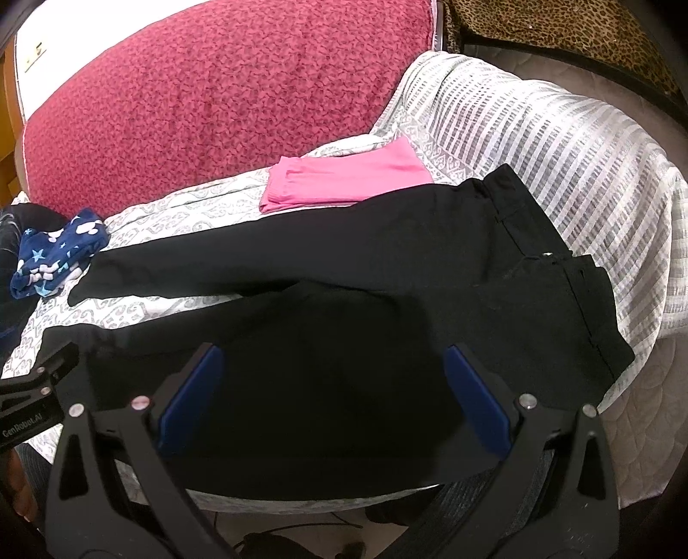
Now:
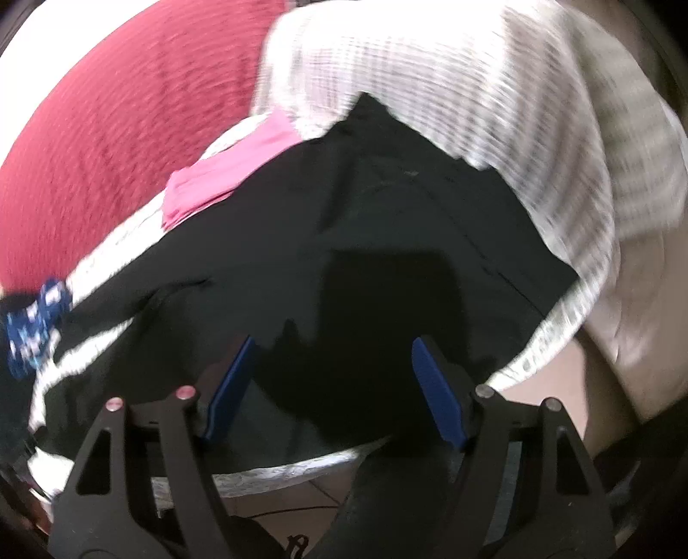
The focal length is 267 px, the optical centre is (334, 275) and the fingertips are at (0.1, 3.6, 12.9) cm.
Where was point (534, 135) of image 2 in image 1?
[630, 253]
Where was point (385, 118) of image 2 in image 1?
[526, 198]
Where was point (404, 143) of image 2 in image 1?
[539, 226]
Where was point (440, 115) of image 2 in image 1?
[572, 213]
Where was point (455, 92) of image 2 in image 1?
[591, 202]
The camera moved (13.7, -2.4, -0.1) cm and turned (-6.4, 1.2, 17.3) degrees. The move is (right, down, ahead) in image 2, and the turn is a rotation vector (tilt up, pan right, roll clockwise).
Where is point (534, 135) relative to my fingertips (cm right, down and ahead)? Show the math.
In image 1: (630, 253)
Lens distortion: too large to triangulate
Depth ~ 13.7 cm
Right of the camera ~ 15.2 cm
Down from the camera ~ -10.7 cm
From the fingertips = (right, down, depth) - fingertips = (15.2, -10.7, 13.7) - (0.1, 3.6, 12.9) = (15.1, -14.3, 0.8) cm
If I closed now, would that point be between the fingertips? no
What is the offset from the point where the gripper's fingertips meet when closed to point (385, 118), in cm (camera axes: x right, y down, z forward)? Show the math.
In image 1: (526, 198)
Lens distortion: too large to triangulate
Depth ~ 25.7 cm
Right of the camera ~ 5.7 cm
Down from the camera ~ -17.5 cm
From the fingertips = (right, down, depth) - fingertips = (5.7, -17.5, 25.7) - (0.1, 3.6, 12.9) = (5.6, -21.1, 12.8) cm
If I closed now, would that point be between the fingertips? no
